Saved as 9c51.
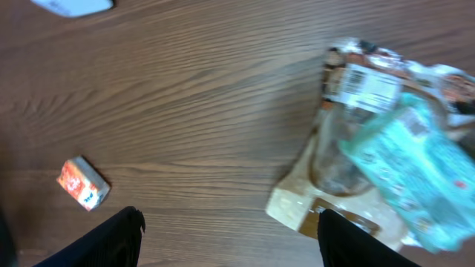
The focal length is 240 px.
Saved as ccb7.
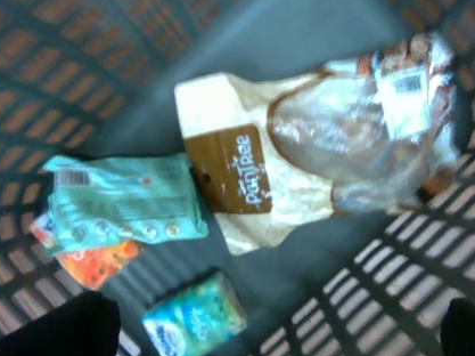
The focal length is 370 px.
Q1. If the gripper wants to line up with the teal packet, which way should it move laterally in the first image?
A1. right

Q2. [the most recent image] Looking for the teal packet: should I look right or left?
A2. left

